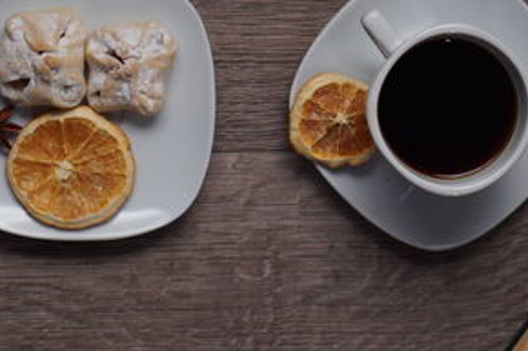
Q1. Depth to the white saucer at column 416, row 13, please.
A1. 64.7 cm or so.

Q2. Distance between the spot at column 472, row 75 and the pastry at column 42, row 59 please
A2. roughly 21.2 cm

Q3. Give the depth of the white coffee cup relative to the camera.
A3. 60.5 cm, roughly.

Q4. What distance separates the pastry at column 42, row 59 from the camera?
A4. About 63.4 cm from the camera.

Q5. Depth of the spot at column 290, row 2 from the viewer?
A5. The camera is 67.1 cm from the spot at column 290, row 2.

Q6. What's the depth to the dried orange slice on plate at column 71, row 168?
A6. Depth: 64.7 cm.

